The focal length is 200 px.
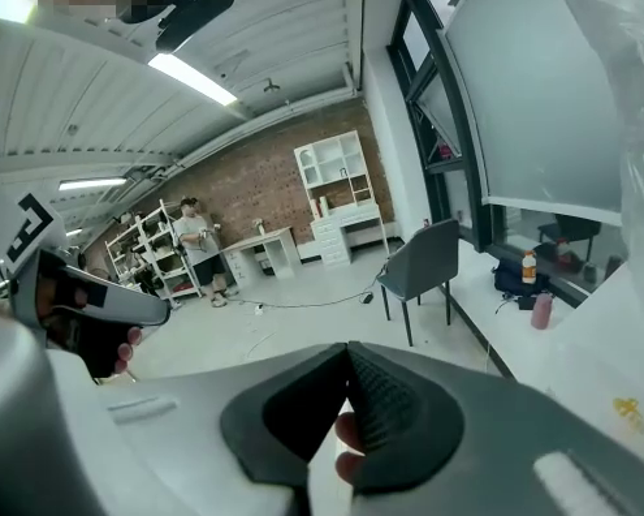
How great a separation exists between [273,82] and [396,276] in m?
3.18

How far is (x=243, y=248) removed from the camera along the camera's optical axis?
3.35 m

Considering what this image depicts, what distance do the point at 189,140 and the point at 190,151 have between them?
0.60 m

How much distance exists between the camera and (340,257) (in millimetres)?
3062

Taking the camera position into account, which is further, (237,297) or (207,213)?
(207,213)

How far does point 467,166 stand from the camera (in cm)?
104.4

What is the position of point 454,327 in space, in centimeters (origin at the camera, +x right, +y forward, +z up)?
(92.2, 116.2, -51.0)

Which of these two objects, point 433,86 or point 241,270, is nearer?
point 433,86

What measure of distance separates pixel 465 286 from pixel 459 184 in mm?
1167

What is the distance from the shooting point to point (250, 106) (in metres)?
2.72

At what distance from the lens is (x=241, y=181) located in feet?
11.45

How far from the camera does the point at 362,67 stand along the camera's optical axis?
198.0 centimetres

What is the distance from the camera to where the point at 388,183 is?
9.980ft

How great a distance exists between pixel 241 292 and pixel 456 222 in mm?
3359

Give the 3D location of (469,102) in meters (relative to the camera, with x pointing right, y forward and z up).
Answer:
(0.958, 0.848, 1.032)

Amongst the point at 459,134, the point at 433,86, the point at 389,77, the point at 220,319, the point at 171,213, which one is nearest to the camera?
the point at 459,134

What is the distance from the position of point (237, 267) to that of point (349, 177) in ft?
8.29

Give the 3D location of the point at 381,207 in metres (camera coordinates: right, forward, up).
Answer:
(1.066, 3.304, 0.897)

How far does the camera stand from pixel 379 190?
126.11 inches

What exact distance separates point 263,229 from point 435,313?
10.508ft

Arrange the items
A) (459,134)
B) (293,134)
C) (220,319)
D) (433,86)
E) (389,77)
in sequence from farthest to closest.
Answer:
(293,134) → (220,319) → (389,77) → (433,86) → (459,134)

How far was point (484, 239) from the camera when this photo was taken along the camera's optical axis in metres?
1.16

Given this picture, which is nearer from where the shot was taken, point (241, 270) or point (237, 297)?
point (237, 297)
